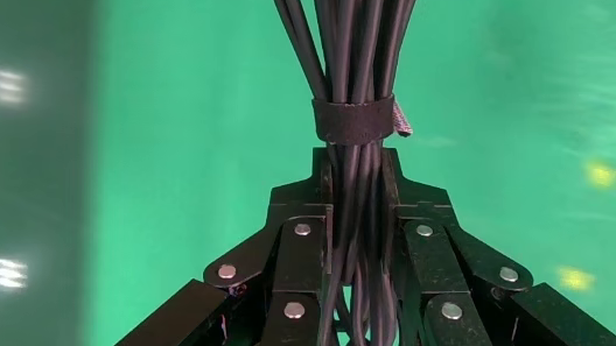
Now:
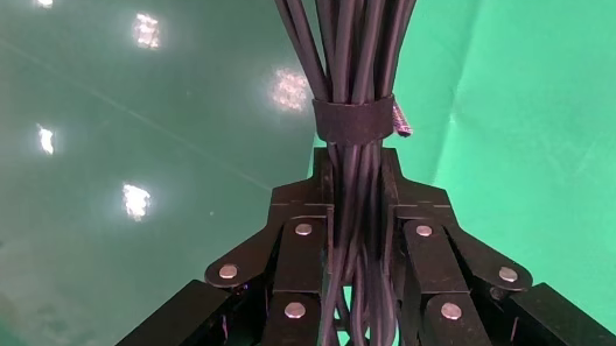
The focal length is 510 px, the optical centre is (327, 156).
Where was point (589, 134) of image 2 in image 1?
hidden
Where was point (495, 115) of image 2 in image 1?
[262, 158]
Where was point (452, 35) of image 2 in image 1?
[207, 74]
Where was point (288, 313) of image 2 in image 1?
on the gripper
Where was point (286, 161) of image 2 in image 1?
[58, 229]
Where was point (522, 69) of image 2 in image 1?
[279, 105]
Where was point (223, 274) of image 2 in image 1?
on the gripper
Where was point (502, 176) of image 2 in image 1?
hidden
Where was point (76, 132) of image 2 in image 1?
out of view
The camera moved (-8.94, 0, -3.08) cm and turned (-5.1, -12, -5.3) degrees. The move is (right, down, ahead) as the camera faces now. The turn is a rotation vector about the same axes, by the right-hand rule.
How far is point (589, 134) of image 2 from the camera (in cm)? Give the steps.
Same point in image 1: hidden, so can't triangulate
Estimated depth ~ 32.5 cm
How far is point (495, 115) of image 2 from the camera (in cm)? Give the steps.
Same point in image 1: (262, 158)
Lens distortion: small
Without the rotation = (262, 158) rotated by (5.1, 12, 5.3) degrees = (371, 111)
Disparity in x = 371 - 495 = -124 px
Pixels from centre = 371 - 327 = 44 px
Depth = (focal length * move right - pixels from centre * move ahead) / disparity = (510 * (-8.94) - 44 * (-3.08)) / (-124) = (-4559.4 - (-135.52)) / (-124) = -4423.88 / (-124) = 35.7 cm
